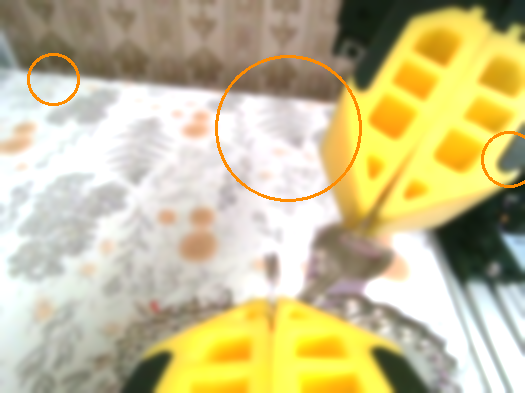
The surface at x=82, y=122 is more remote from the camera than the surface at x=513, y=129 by 39.4 cm.
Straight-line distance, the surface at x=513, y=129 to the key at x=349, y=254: 5.6 cm.
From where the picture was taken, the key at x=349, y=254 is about 10.2 cm away.
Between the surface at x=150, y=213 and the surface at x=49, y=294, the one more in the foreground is the surface at x=49, y=294.
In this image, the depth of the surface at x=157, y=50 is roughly 59.1 cm.
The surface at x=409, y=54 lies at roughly 8.6 cm from the camera.
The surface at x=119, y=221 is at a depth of 34.6 cm.
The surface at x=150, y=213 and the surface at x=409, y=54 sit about 32.5 cm from each other.
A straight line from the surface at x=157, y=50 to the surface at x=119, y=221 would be 39.0 cm long.
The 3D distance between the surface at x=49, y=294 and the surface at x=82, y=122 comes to 29.0 cm.
